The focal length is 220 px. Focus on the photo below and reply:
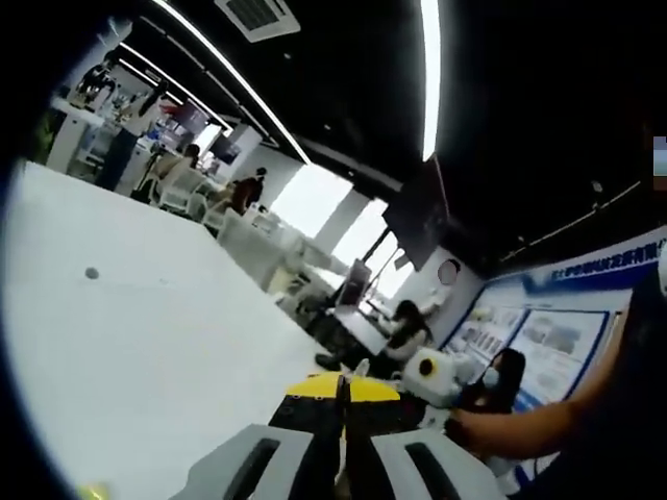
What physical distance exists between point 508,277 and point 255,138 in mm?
6716

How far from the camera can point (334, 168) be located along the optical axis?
4.977 metres

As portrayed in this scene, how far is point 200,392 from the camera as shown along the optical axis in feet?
0.901

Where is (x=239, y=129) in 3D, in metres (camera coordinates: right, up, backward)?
(-2.881, 3.874, -4.604)

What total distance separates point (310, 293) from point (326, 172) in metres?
3.883

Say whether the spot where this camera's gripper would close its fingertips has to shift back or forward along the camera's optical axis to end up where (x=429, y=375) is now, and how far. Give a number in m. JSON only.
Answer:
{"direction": "forward", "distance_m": 0.109}

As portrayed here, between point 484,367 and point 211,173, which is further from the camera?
point 211,173

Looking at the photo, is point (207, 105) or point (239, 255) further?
point (207, 105)

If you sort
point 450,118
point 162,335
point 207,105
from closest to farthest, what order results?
point 162,335 → point 450,118 → point 207,105

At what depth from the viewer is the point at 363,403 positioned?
3.08 inches

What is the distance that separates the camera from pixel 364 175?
4.088 meters

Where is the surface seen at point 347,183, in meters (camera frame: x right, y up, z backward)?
(0.069, 2.066, -4.930)

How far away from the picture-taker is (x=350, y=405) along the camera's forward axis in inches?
3.07

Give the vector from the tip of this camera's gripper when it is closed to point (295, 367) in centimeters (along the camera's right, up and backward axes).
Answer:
(-13.3, -21.4, -43.6)

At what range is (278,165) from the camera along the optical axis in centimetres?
521.0

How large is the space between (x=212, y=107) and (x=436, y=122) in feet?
20.906

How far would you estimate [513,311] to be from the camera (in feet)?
6.896

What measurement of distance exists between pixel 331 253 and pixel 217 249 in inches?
152.98

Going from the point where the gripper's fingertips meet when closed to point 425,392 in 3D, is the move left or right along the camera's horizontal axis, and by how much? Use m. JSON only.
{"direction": "right", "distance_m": 0.100}

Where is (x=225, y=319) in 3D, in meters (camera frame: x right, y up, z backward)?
(-0.321, -0.129, -0.525)

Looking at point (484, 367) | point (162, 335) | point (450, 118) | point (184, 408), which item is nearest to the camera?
point (184, 408)

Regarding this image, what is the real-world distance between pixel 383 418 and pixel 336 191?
526.3cm

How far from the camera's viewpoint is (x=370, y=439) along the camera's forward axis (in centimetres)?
5.3

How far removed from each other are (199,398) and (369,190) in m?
4.961

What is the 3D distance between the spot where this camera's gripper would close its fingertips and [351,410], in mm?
52

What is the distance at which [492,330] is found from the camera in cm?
232.1
